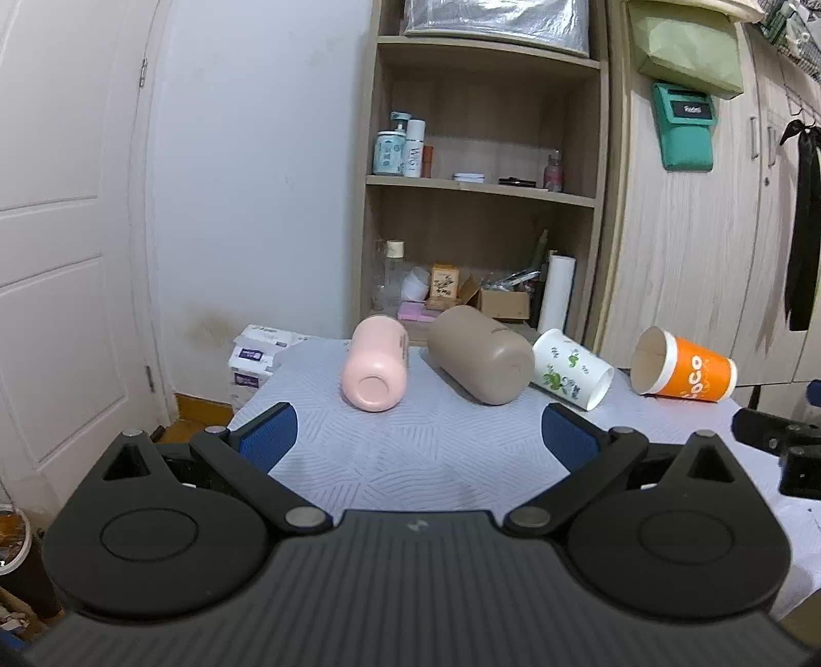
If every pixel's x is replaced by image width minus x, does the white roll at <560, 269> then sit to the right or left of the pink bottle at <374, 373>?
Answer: Left.
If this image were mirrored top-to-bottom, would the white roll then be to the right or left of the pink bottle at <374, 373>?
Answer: Right.
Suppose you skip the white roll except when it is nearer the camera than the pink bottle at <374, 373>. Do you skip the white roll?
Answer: Yes.
